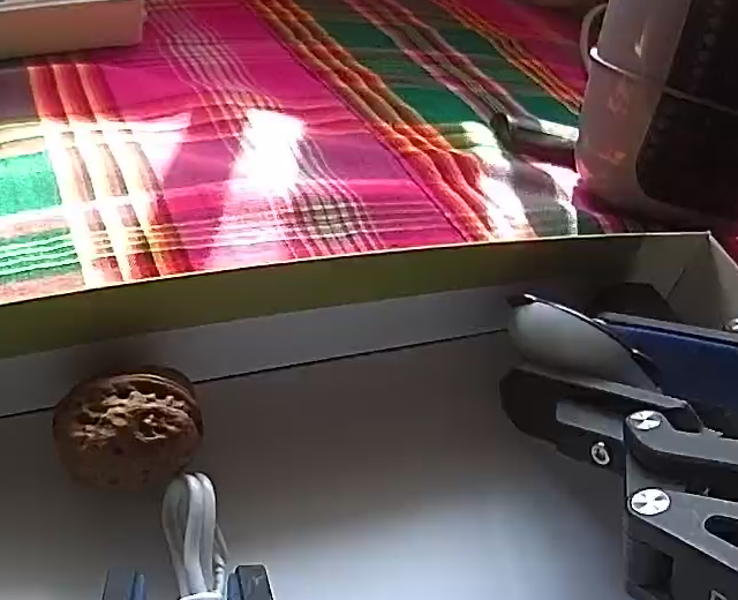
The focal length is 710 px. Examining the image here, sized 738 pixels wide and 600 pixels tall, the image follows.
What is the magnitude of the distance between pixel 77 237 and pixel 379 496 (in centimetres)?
11.3

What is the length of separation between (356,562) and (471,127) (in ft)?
0.727

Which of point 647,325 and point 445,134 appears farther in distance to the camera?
point 445,134

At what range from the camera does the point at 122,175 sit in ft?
0.717

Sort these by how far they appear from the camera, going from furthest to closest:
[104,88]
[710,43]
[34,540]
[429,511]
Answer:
[104,88], [710,43], [429,511], [34,540]

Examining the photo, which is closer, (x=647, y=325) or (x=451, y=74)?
(x=647, y=325)

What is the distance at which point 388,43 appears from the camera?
1.216 feet

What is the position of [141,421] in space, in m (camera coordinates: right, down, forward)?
(-0.043, 0.023, 0.127)

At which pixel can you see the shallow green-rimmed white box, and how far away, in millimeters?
[414, 548], 150 millimeters

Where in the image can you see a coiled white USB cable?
(197,583)

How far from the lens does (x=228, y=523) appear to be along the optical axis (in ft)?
0.462

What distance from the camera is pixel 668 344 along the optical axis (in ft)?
0.558

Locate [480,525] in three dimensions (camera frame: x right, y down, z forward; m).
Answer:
(0.028, 0.051, 0.160)

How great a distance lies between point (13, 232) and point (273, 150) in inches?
3.89

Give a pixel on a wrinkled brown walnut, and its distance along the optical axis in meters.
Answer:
(128, 427), 0.125 meters

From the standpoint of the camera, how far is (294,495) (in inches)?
5.92

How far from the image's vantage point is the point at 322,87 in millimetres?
306

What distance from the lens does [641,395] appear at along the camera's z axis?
149mm

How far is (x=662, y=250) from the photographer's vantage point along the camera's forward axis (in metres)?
0.222

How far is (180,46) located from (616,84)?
0.627 feet
